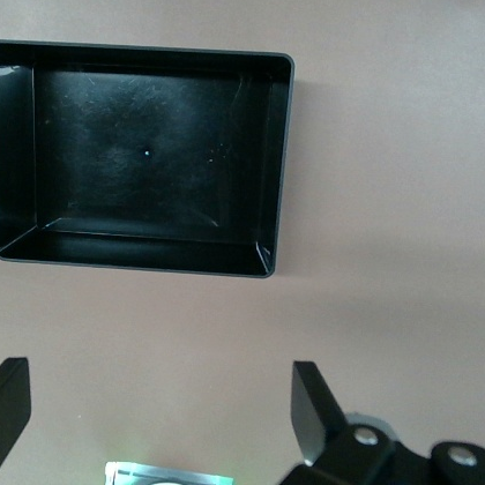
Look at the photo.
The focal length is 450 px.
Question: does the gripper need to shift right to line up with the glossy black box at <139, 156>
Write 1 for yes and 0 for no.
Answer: 0

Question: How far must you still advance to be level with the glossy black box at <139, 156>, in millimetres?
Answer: 426 millimetres

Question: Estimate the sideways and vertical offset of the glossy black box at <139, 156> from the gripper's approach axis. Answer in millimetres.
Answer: left by 57 millimetres / up by 80 millimetres

